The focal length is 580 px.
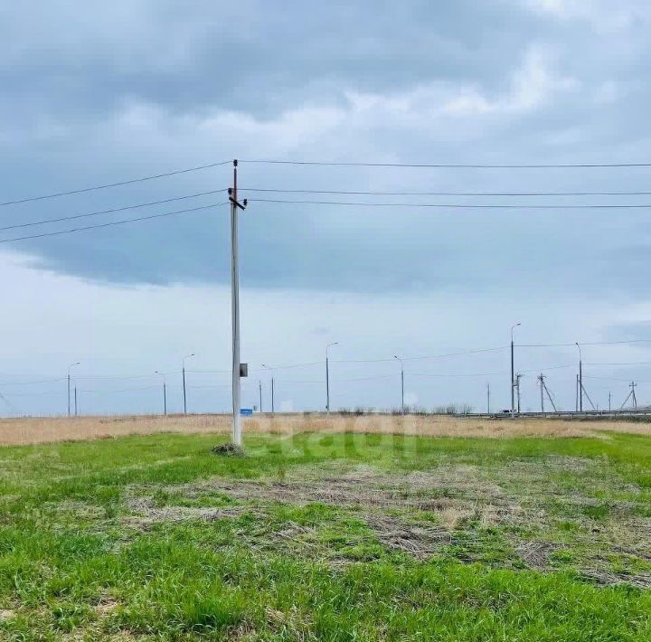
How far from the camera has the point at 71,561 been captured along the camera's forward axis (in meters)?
5.78

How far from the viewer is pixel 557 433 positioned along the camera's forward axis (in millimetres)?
34969

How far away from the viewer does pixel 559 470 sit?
16141 millimetres

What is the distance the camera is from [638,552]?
6922 millimetres

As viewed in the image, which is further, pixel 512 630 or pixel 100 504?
pixel 100 504

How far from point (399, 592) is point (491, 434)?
3096 centimetres

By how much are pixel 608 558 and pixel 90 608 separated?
5463mm

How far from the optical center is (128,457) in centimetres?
1861

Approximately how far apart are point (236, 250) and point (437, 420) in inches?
1414

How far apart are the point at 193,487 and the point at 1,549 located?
5.27 meters

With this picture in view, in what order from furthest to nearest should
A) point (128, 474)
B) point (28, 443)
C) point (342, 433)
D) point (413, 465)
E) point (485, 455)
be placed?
point (342, 433) > point (28, 443) > point (485, 455) > point (413, 465) > point (128, 474)

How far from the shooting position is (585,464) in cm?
1831

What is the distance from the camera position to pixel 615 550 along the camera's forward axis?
7020mm

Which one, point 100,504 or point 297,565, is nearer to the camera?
point 297,565

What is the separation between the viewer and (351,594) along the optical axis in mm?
5105

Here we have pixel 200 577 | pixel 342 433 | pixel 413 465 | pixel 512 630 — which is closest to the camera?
pixel 512 630

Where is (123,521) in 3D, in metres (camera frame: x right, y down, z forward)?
(-2.79, 2.77, 8.05)

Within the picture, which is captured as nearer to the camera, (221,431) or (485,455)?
(485,455)

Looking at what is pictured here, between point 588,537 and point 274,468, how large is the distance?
9.35 m

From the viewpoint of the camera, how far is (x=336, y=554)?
6430mm

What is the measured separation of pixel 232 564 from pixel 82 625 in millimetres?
1531

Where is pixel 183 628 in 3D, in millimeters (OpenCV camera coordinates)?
(-1102, 2382, 4508)

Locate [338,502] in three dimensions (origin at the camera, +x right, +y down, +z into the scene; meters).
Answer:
(0.23, 3.12, 10.02)
